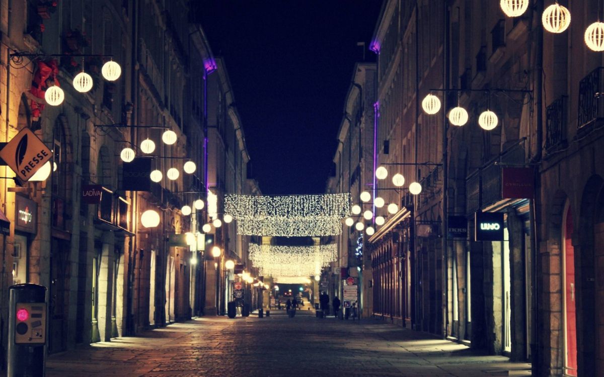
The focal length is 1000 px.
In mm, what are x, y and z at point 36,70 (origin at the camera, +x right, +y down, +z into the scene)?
(-5602, -2495, 21203)

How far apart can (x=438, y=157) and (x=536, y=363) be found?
17.1m

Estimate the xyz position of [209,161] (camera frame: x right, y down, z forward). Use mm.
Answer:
(-6877, -2005, 74688)

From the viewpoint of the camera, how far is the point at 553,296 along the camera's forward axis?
19438 mm

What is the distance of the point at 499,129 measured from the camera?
26625mm

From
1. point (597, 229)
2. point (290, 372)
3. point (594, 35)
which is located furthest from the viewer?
point (290, 372)

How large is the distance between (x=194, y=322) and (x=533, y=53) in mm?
36892

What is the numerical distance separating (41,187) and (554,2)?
11.8 metres

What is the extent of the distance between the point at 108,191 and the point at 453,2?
13.2m

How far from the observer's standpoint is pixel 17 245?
21.5 m

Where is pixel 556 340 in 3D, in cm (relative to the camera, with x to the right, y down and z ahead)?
(492, 295, 1941)

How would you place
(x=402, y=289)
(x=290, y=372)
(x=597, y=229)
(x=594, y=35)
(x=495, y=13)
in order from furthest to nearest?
1. (x=402, y=289)
2. (x=495, y=13)
3. (x=290, y=372)
4. (x=597, y=229)
5. (x=594, y=35)

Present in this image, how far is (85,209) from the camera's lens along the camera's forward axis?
28594mm

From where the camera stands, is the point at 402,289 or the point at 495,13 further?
the point at 402,289

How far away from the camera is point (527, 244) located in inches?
916

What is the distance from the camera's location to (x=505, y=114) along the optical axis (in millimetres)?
24656

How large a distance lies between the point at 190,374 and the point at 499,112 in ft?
36.0

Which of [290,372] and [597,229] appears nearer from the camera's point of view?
[597,229]

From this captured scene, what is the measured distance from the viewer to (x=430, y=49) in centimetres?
4044

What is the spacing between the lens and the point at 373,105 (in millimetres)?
73062

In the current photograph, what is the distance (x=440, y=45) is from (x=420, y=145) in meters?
7.27

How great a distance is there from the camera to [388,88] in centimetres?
6028

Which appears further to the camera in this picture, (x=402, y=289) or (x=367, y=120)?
(x=367, y=120)
